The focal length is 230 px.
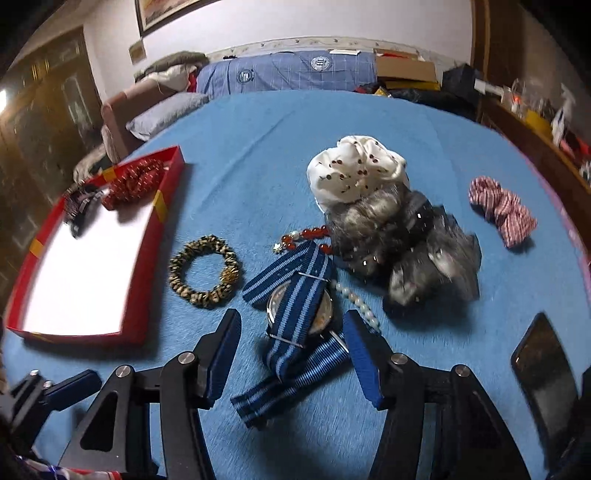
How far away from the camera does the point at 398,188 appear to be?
14.7cm

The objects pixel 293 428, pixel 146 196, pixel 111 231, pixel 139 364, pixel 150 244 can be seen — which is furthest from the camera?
pixel 146 196

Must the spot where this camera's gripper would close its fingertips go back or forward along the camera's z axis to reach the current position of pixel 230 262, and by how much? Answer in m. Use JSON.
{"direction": "forward", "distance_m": 0.035}

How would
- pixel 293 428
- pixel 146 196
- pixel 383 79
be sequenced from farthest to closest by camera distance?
pixel 383 79
pixel 146 196
pixel 293 428

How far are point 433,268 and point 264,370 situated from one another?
11.3cm

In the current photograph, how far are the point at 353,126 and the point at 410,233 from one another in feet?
0.914

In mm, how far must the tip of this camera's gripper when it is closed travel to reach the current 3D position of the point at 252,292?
35

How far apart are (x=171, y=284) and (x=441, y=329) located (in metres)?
0.200

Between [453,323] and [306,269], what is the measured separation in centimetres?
11.6

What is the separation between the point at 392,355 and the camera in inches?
2.99

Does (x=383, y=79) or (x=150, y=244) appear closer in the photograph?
(x=150, y=244)

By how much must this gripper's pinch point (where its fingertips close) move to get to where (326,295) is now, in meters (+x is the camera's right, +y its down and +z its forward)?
(0.020, -0.013, 0.003)

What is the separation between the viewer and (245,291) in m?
0.150

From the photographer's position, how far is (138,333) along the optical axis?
0.129m

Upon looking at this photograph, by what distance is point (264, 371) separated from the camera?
124 millimetres

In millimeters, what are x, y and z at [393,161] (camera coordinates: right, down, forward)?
(78, -71, 150)

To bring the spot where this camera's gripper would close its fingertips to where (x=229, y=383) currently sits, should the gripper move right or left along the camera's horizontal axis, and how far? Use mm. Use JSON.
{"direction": "left", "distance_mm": 39}

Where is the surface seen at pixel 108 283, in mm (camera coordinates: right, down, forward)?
(-172, 27, 162)

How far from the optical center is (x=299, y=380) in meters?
0.112

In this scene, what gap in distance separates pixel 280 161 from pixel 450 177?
0.726 feet

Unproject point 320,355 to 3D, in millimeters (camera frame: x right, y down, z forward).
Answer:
(16, 56, 118)

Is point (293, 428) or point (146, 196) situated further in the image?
point (146, 196)

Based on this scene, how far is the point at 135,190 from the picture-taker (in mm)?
214

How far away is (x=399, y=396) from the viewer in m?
0.055

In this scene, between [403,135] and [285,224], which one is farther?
[403,135]

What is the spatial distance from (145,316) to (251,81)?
1.780 metres

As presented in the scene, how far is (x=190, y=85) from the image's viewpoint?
1.449m
